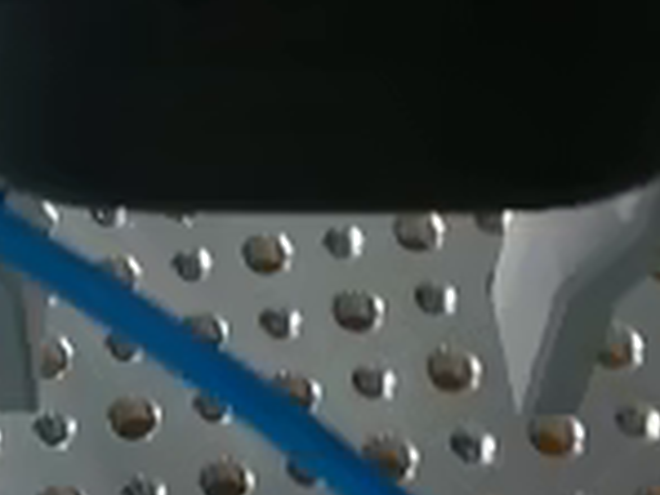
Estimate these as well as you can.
Prompt: Find the depth of point (185, 452). (in centimetres) Digits only.
Response: 23.1

Prompt: What's the distance from my viewpoint to point (354, 408)? (in centimetres) Digits only.
Response: 23.6

Prompt: depth from camera for point (144, 243)
(in centimetres) Digits only.
Response: 25.0

